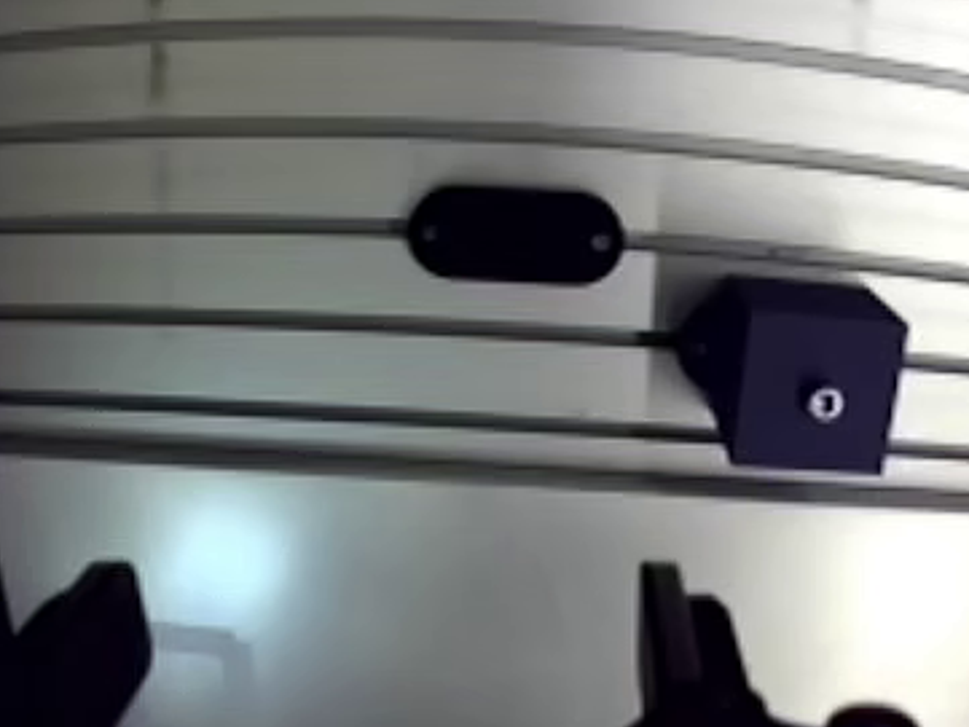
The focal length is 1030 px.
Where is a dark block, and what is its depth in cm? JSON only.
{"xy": [790, 347], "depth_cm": 44.7}
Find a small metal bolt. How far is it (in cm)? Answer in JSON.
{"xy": [828, 403], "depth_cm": 45.5}
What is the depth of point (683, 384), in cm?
52.7
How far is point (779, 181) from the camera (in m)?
0.485
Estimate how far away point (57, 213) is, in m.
0.486
